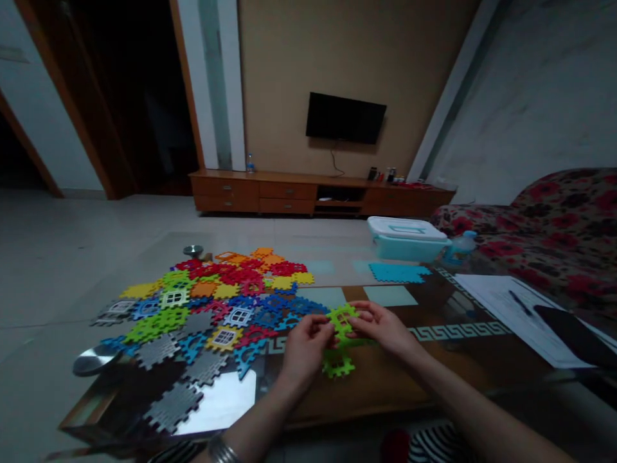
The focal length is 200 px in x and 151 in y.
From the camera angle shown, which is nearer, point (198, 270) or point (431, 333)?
point (431, 333)

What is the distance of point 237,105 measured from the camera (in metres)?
1.645

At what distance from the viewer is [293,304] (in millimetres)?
469

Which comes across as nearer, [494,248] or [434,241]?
[434,241]

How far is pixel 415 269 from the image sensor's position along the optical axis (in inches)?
25.56

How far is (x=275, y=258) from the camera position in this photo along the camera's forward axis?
0.625 metres

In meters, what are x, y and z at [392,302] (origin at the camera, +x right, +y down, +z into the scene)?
(0.212, 0.238, 0.505)

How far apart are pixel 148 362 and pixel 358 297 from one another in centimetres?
41.5

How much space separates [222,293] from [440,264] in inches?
27.09

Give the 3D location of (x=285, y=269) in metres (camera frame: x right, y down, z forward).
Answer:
(-0.063, 0.142, 0.579)

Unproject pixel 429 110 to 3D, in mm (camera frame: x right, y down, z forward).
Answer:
(1254, -1656, 1980)

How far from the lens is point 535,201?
1.329m

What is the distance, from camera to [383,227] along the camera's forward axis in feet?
2.296

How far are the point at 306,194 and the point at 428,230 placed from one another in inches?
53.68

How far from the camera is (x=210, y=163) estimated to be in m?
1.915

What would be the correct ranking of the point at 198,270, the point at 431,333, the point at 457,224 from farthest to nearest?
1. the point at 457,224
2. the point at 198,270
3. the point at 431,333

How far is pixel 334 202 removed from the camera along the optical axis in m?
2.134

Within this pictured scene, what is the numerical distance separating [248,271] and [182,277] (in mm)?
152

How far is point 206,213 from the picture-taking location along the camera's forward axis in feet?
6.285

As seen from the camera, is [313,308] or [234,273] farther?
[234,273]

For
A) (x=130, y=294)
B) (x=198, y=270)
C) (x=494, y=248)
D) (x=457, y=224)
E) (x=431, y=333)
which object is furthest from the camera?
(x=457, y=224)

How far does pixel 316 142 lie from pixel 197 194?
1.250 m

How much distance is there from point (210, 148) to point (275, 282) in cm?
191.1
